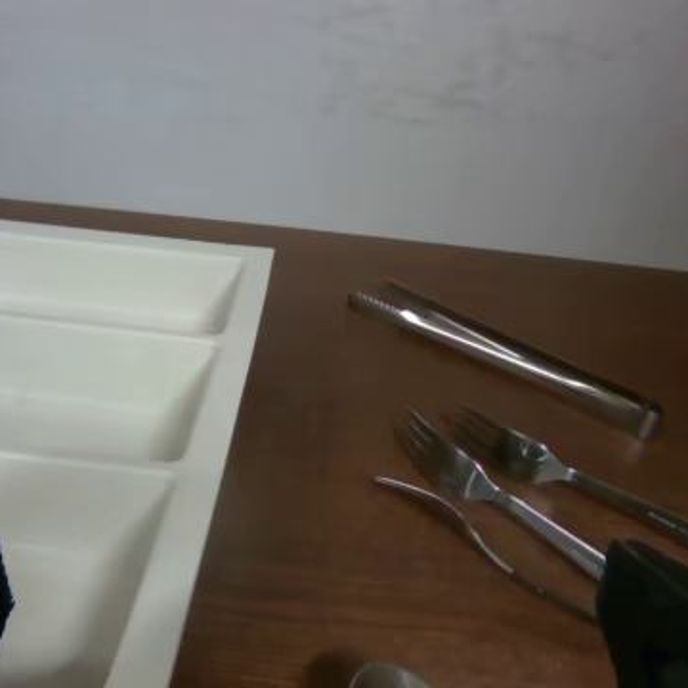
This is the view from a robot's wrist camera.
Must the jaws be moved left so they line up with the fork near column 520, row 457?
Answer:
No.
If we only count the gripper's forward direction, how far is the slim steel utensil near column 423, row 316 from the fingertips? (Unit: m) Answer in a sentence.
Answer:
Along the gripper's pointing direction, the slim steel utensil near column 423, row 316 lies ahead of the fingertips by 0.366 m.
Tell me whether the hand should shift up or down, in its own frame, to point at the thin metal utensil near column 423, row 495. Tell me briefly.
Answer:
It's down.
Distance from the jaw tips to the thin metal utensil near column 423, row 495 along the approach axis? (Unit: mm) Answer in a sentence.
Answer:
Moving straight along its axis, the tool tip reaches the level of the thin metal utensil near column 423, row 495 after 189 mm.
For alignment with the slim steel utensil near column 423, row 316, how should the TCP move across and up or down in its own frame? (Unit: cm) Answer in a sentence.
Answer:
It's 9.4 cm right and 10.7 cm down in the gripper's frame.
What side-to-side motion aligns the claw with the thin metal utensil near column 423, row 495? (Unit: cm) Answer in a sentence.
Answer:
The left/right gap between the gripper fingers and the thin metal utensil near column 423, row 495 measures 6.5 cm right.
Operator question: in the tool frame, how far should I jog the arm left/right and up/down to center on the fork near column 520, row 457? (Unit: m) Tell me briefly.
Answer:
Shift 0.123 m right and 0.129 m down.
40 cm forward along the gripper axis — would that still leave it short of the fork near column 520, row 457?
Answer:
No.
